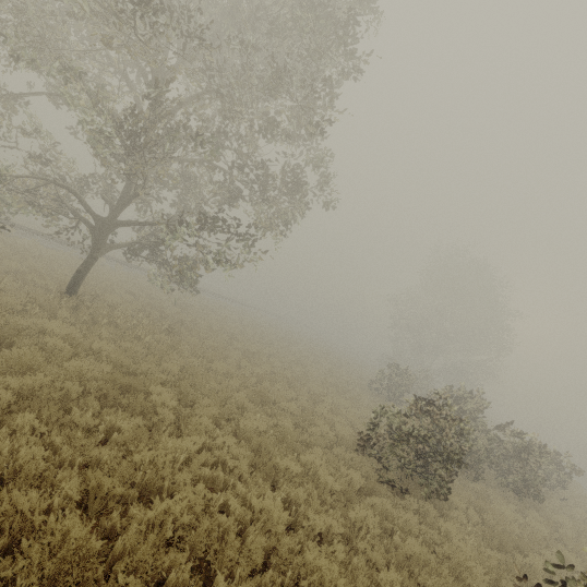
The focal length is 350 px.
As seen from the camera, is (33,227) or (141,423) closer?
(141,423)

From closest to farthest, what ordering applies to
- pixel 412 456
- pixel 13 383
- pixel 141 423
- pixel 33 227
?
pixel 13 383, pixel 141 423, pixel 412 456, pixel 33 227

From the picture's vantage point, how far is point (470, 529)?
9451mm

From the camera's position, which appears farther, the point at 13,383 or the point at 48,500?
the point at 13,383

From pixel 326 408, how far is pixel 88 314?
992cm

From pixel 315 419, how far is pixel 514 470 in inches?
355

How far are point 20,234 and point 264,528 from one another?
2626 cm

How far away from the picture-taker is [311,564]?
519cm

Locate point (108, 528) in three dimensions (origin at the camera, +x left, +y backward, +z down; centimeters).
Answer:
(246, -474, 313)

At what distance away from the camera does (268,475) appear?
7.56m

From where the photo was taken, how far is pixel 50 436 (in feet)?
18.5

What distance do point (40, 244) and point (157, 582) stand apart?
25739mm

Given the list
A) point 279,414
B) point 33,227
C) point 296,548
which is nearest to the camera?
point 296,548

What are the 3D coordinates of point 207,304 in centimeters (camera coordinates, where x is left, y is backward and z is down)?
(790, -3224, 105)

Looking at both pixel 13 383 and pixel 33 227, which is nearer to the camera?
pixel 13 383

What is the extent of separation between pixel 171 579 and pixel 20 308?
9176 mm

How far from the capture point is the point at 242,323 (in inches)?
1272

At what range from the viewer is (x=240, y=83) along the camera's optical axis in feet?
37.4

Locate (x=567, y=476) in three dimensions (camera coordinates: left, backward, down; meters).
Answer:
(-13.68, -17.74, 9.10)

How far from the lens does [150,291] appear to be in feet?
78.3

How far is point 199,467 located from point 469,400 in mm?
14187

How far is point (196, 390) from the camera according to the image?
417 inches
